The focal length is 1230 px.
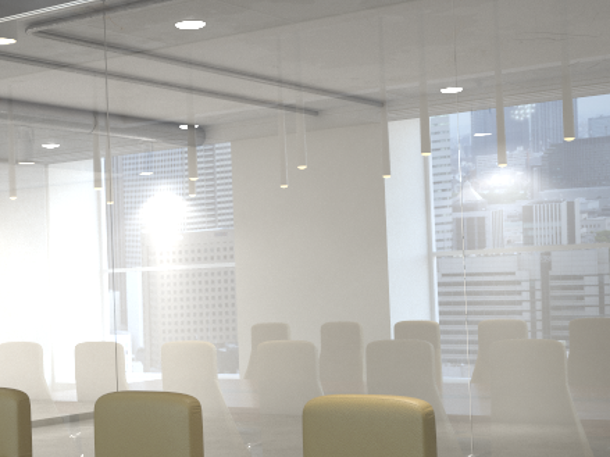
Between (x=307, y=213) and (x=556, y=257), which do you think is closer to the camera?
(x=556, y=257)

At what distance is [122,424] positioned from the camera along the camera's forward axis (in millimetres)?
4171

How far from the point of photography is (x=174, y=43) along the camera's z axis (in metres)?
6.32

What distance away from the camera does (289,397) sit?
5921mm

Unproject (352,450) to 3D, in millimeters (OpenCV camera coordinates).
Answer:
(142, 679, 3787)

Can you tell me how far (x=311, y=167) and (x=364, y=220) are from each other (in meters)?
0.38

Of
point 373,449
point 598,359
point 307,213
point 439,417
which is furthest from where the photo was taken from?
point 307,213

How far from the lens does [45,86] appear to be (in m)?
6.79

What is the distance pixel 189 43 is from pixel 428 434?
10.3ft

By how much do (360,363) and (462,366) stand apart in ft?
1.63

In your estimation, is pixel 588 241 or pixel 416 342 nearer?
pixel 588 241

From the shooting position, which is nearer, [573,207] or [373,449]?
[373,449]

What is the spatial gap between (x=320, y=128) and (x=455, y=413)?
4.78 feet

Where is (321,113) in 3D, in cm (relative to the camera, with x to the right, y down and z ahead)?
(7, -54, 586)

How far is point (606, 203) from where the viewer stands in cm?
516

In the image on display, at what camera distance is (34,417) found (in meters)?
6.79

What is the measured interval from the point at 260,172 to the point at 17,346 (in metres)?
1.89

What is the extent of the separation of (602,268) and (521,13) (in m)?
1.13

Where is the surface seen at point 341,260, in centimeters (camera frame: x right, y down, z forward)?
(16, 15, 579)

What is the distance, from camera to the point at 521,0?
536 cm

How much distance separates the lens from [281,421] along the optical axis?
594 cm

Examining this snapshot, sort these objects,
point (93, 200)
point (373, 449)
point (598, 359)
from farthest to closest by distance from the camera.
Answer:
point (93, 200) > point (598, 359) > point (373, 449)

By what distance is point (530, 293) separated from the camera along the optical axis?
5317mm
